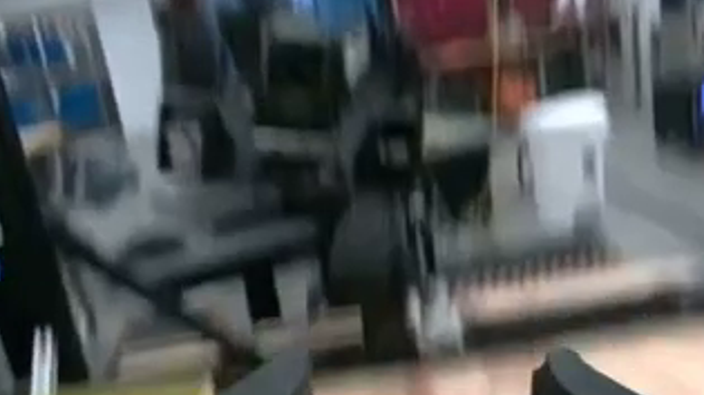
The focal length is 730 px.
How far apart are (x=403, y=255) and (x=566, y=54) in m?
4.606

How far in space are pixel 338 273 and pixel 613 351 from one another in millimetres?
305

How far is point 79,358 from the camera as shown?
785 millimetres

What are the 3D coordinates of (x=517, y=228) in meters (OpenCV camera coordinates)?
(0.897, 0.176, 3.938)

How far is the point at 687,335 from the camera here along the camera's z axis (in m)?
0.769

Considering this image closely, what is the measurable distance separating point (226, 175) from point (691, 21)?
5.111 m

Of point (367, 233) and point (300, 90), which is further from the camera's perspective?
point (367, 233)

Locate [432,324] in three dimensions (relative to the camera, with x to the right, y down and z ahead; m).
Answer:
(0.094, 0.150, 0.838)

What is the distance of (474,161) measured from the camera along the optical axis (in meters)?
1.374

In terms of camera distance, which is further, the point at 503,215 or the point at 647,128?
the point at 647,128

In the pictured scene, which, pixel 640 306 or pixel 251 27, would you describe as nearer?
pixel 251 27

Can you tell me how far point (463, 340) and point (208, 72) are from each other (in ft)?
1.464

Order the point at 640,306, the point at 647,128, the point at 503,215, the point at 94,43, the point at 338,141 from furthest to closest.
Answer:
the point at 647,128, the point at 94,43, the point at 503,215, the point at 640,306, the point at 338,141

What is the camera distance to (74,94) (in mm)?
4743

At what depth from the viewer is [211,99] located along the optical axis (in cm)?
49.4

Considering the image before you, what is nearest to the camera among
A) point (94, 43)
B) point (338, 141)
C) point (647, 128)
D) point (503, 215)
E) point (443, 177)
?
point (338, 141)

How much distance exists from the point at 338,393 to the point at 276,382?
707 mm

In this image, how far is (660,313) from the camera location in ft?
2.645

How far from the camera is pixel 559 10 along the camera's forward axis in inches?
194.69

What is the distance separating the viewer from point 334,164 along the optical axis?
519mm

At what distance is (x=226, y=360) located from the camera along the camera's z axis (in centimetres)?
81.2

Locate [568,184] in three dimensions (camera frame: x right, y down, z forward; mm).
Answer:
(1158, -65, 3891)

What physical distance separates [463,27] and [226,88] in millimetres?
4408
